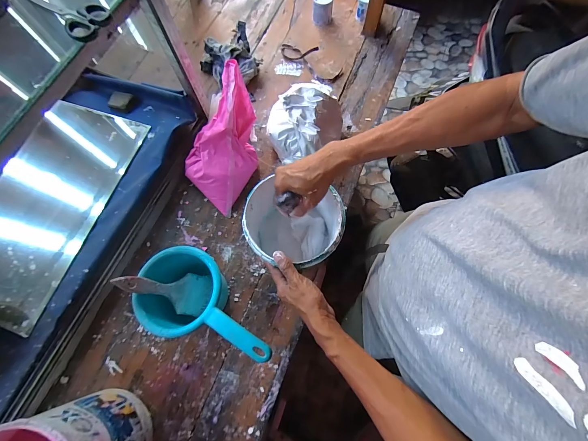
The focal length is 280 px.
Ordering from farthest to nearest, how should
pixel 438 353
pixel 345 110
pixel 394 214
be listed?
pixel 394 214 > pixel 345 110 > pixel 438 353

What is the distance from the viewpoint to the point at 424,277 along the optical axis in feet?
0.952

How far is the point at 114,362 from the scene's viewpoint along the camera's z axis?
55.5 cm

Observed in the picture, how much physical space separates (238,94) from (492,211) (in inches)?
19.91

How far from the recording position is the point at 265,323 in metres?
0.563

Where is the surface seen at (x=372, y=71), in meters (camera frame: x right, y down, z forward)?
(0.215, -0.406, 0.756)

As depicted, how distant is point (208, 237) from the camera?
2.058 ft

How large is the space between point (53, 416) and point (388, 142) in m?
0.604

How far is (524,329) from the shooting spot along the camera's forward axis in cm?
19.4

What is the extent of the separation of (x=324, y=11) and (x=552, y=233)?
84.2 cm

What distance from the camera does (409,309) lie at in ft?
0.977

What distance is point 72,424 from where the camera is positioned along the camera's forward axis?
391mm

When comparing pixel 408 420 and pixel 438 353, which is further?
pixel 408 420

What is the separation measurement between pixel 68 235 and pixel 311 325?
1008mm

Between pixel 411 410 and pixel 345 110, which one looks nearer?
pixel 411 410

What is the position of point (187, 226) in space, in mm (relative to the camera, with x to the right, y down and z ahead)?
(-244, 14, 638)

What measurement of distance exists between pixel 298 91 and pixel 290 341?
0.506 metres

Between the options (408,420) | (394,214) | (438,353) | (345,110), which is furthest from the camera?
(394,214)

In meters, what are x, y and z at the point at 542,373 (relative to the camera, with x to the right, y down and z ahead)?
(0.154, 0.095, 0.172)

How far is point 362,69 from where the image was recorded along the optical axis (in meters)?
0.759

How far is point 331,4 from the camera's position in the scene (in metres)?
0.786

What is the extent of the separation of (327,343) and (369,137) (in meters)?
0.274

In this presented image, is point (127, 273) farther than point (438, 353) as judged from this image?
Yes
